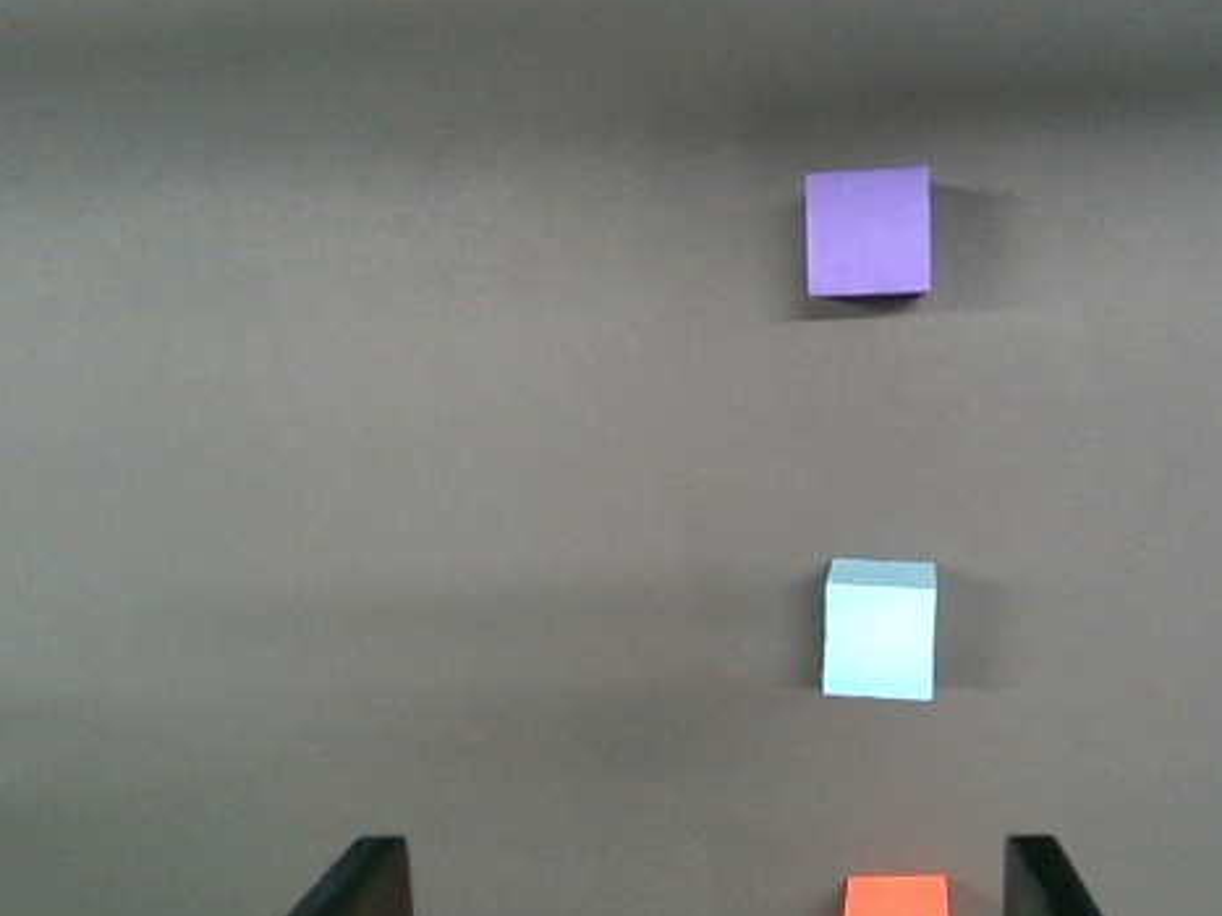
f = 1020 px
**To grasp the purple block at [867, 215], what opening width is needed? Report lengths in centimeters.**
6.0 cm

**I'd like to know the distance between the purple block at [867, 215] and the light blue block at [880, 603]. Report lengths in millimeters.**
197 mm

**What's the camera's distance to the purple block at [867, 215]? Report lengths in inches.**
19.6 in

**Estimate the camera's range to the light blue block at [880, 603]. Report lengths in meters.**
0.532 m

